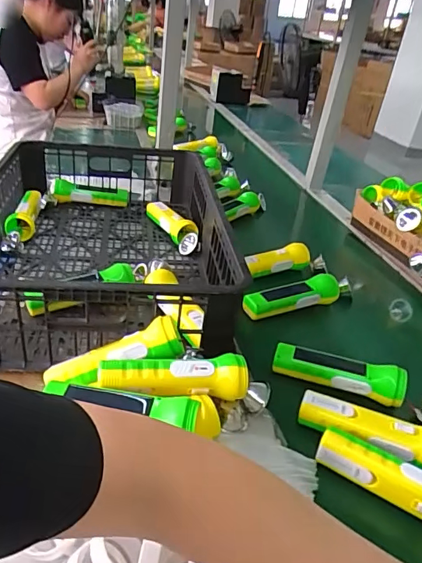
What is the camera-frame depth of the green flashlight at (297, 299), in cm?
74.5
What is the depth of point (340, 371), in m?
0.572
